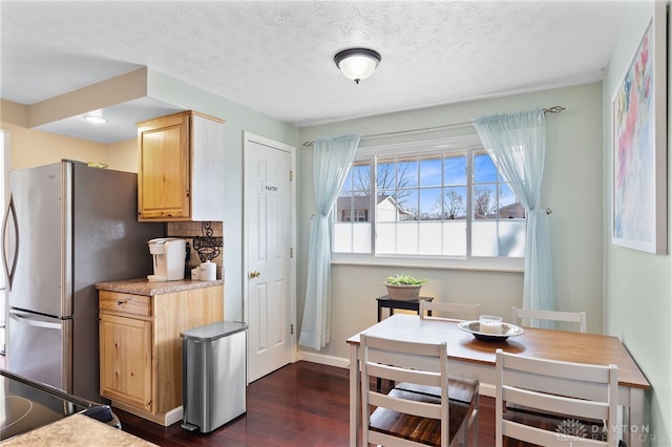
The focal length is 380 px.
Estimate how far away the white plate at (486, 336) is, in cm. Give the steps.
Edges: (458, 327), (524, 331)
Real size ~ 36.3 cm
Apparent size = sqrt((524 - 458)**2 + (331 - 327)**2) = 66 px
Distance from the camera = focal length * real size / apparent size = 380 * 36.3 / 66 = 209.0 cm
